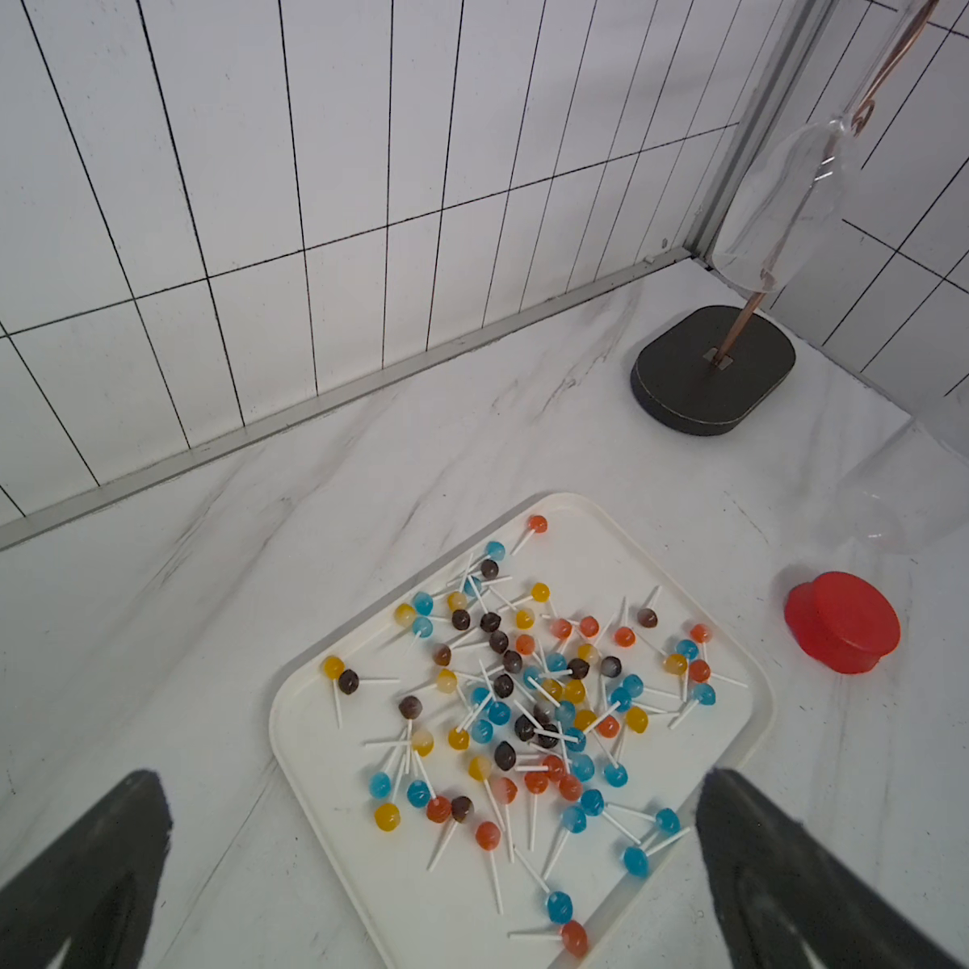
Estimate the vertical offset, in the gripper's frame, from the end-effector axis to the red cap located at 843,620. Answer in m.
0.176 meters down.
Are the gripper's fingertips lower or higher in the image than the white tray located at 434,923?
Higher.
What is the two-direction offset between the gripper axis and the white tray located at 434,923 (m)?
0.006 meters right and 0.249 meters down.
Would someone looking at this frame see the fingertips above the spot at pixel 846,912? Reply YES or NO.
YES.
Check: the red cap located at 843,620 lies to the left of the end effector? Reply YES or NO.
NO.
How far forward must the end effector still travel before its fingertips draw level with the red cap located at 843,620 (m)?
Around 0.255 meters.
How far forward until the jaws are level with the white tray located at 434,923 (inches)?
Around 4.1 inches.
